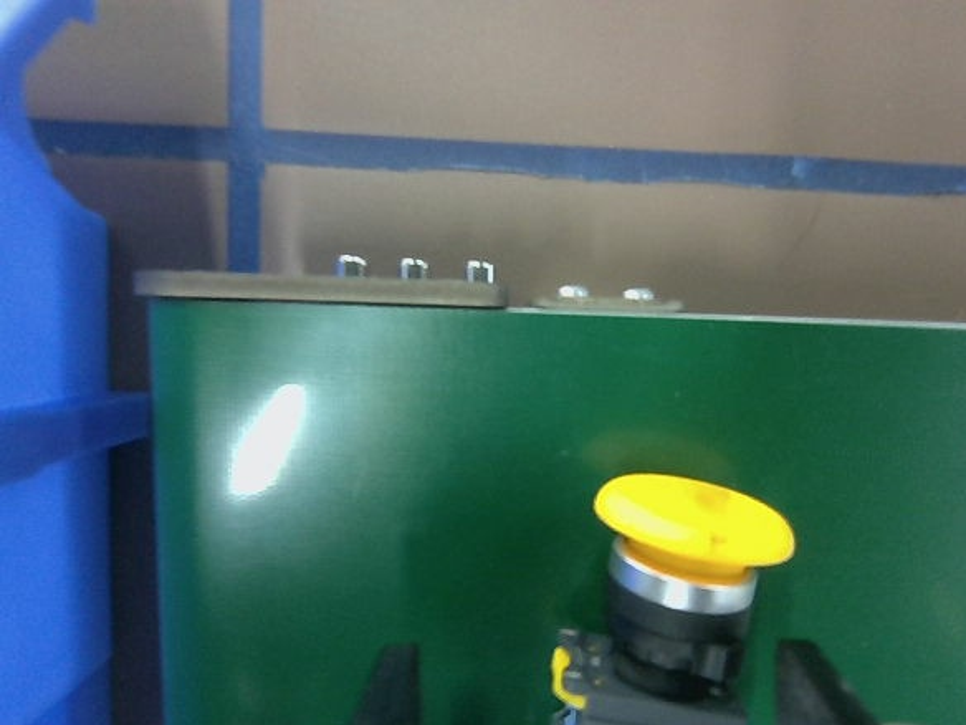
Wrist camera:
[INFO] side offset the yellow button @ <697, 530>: Right 2.0 cm
